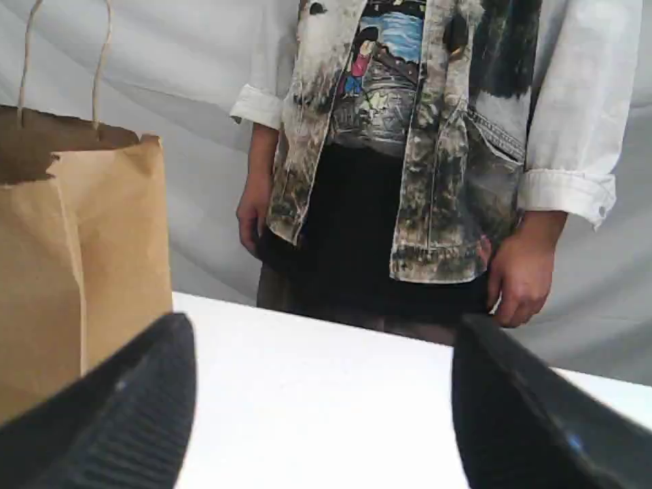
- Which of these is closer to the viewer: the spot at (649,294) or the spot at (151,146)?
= spot at (151,146)
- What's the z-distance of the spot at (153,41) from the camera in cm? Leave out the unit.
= 93
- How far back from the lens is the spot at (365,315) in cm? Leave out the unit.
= 77
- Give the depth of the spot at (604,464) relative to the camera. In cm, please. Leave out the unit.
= 7
